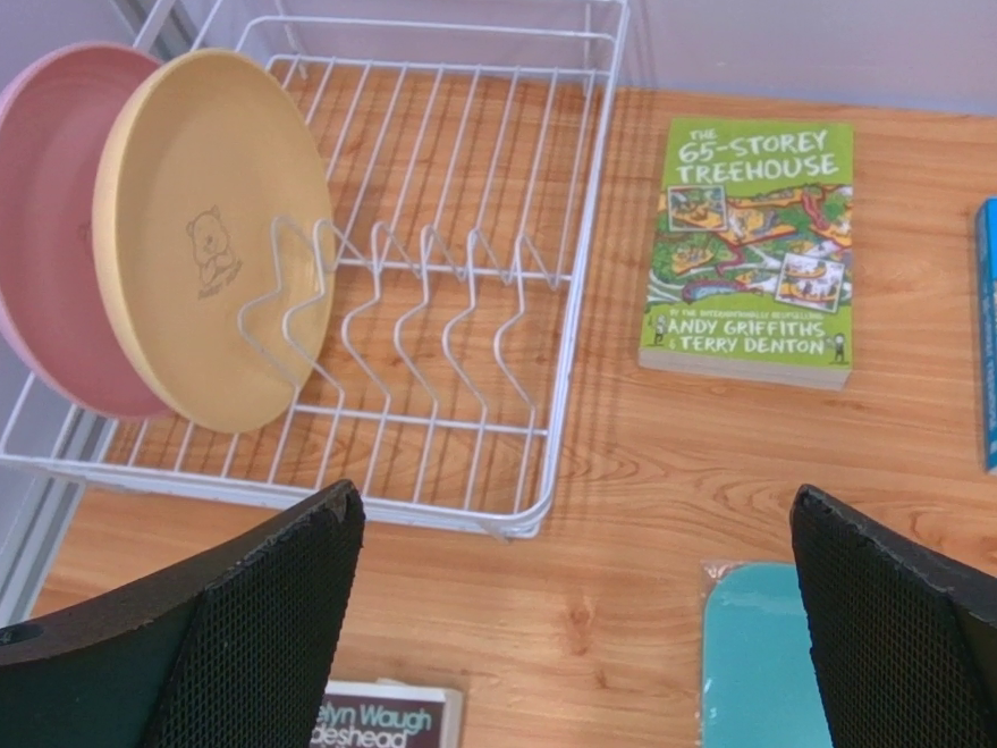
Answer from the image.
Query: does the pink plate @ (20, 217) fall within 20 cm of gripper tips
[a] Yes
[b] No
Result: [b]
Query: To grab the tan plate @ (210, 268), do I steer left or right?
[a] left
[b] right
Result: [a]
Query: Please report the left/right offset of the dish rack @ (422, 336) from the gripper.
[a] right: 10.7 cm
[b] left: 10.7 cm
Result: [b]
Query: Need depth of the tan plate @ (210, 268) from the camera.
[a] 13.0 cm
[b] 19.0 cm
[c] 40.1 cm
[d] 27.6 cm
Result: [c]
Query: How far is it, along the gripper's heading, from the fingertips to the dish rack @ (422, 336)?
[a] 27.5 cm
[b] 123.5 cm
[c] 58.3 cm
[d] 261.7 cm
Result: [a]
